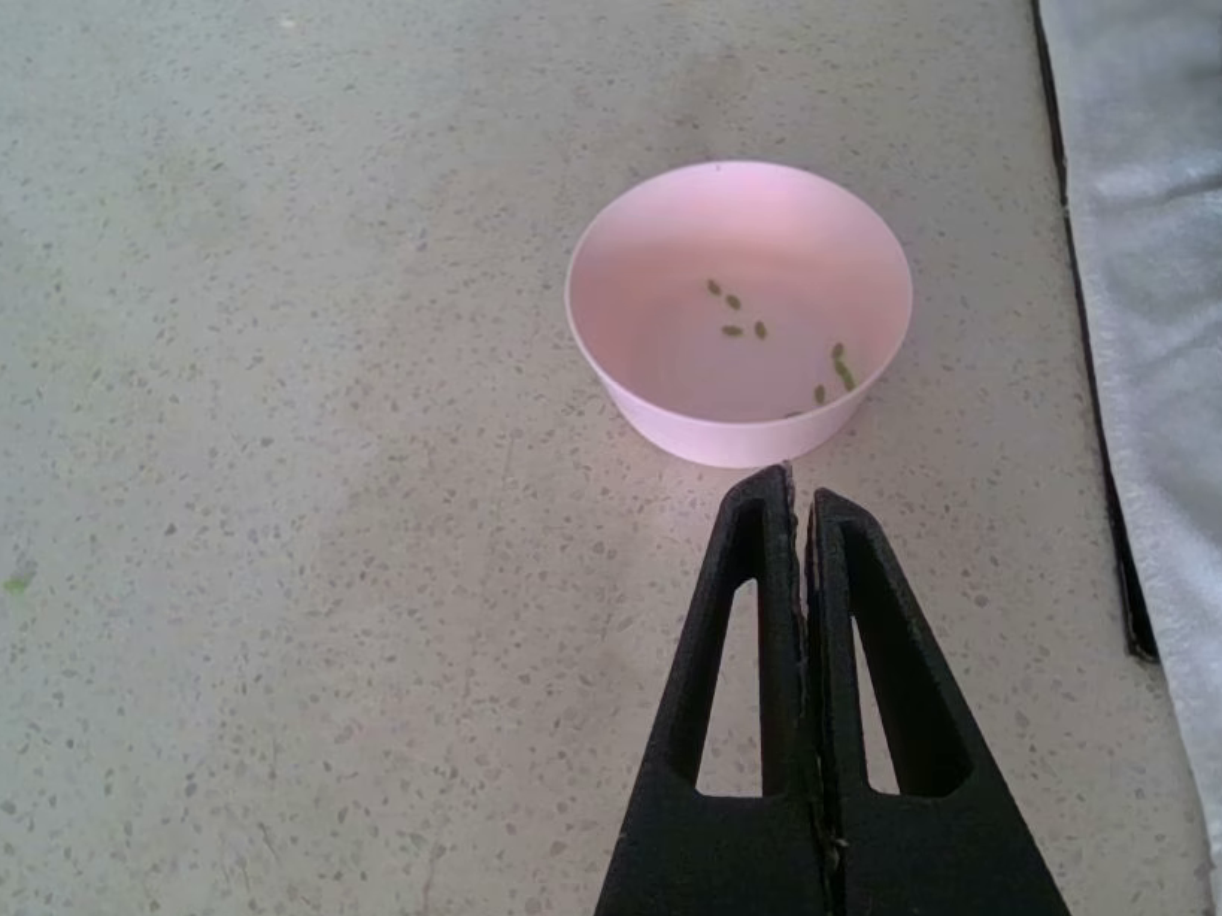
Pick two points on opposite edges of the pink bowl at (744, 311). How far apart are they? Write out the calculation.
Physical span ≈ 11.4 cm
Edges: (606, 207), (860, 399)
Span in the image = √((860 - 606)² + (399 - 207)²) = 318 px
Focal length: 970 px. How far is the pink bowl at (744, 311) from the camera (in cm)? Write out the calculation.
Distance from the camera = focal length · physical span / span in the image = 970 · 11.4 / 318 = 34.8 cm
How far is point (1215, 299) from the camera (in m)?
0.369
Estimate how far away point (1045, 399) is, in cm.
36.1
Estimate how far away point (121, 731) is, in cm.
29.8
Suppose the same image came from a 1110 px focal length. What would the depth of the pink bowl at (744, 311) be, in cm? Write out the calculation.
Distance from the camera = focal length · physical span / span in the image = 1110 · 11.4 / 318 = 39.8 cm
